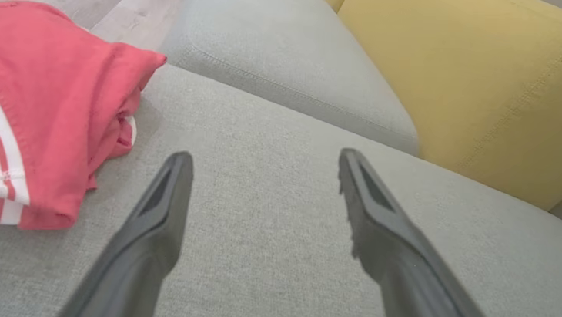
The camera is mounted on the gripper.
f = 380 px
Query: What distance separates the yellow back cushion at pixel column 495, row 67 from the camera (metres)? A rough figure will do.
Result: 0.76 m
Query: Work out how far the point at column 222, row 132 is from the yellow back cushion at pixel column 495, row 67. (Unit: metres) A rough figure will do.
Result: 0.64 m
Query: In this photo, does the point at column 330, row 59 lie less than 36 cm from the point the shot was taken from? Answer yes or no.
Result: no
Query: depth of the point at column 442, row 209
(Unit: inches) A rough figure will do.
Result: 18 in
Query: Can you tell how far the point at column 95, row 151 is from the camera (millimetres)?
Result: 243 mm
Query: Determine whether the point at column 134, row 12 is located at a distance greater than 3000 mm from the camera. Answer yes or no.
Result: no
